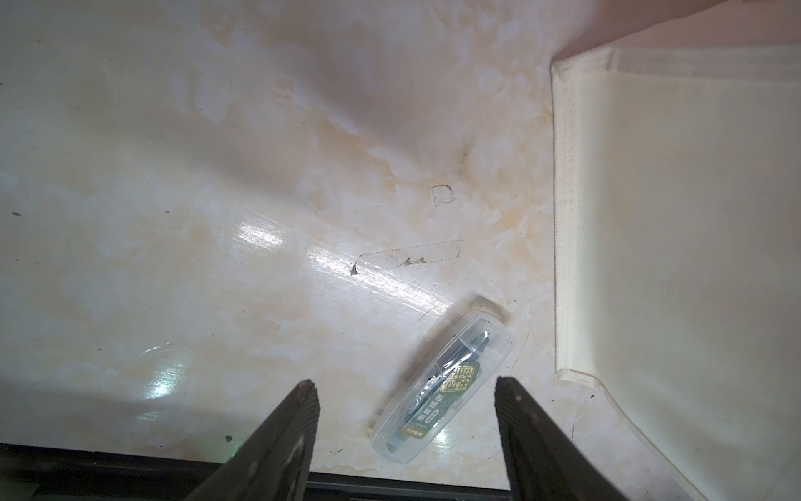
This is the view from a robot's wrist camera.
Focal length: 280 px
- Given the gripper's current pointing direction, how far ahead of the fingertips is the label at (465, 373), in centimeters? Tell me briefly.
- 7.2 cm or so.
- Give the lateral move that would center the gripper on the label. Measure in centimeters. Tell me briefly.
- Roughly 4.3 cm right for the label.
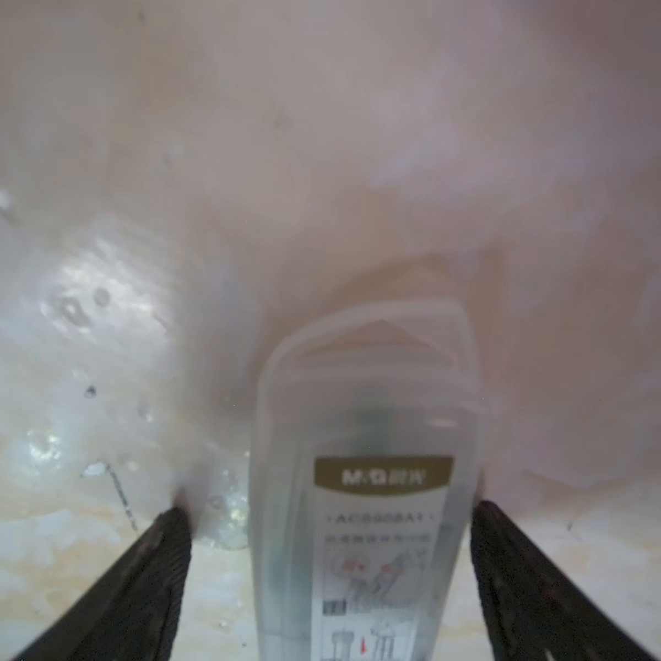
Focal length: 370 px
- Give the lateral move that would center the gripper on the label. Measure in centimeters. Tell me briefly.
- Roughly 0.8 cm right for the label.
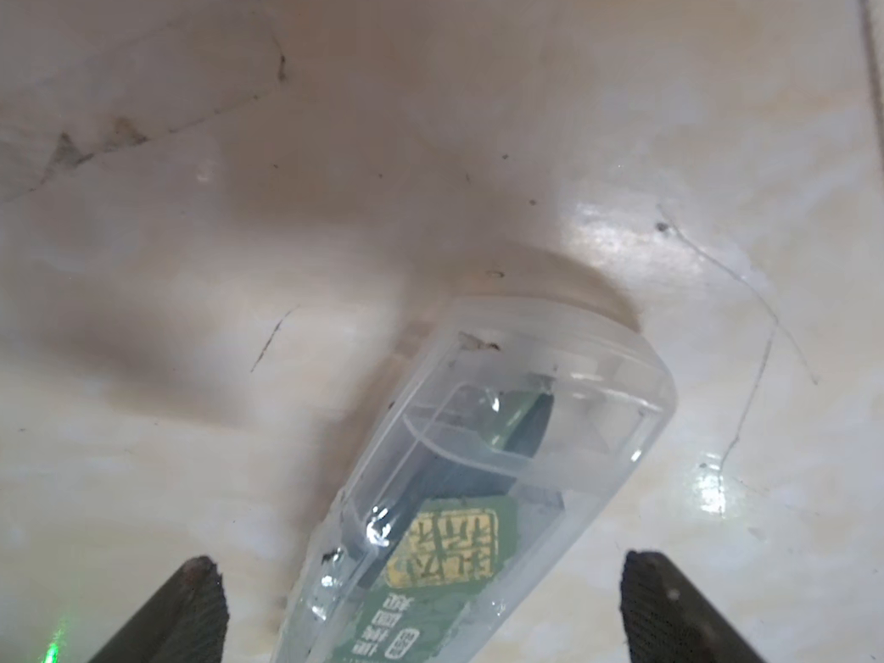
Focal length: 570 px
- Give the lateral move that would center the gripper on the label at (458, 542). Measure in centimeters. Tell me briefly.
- Roughly 0.8 cm right for the label at (458, 542).
